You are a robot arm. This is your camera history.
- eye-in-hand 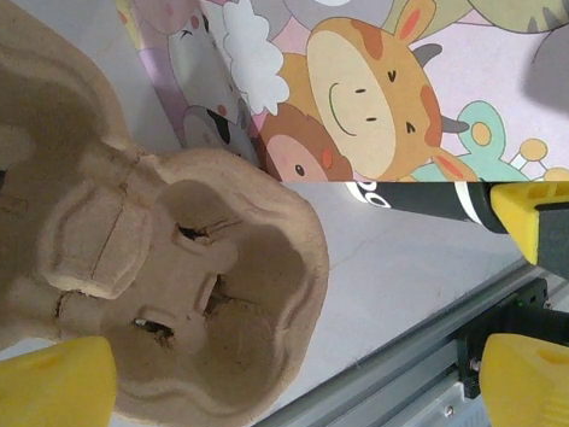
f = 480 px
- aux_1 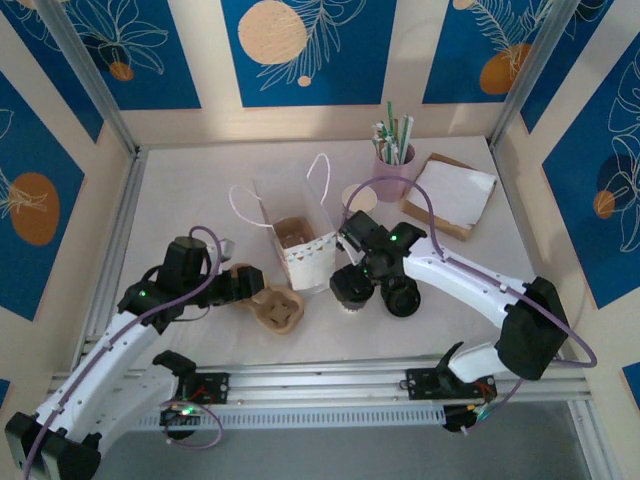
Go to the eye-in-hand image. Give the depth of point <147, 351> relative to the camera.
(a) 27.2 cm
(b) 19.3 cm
b
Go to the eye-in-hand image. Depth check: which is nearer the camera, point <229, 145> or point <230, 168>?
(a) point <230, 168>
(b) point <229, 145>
a
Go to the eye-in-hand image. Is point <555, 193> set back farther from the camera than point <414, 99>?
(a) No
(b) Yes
b
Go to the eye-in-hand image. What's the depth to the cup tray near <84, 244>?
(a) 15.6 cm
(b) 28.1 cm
a
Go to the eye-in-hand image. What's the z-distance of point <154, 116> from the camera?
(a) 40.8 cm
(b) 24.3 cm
b
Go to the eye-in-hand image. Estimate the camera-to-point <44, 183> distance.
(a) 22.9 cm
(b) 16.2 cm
b
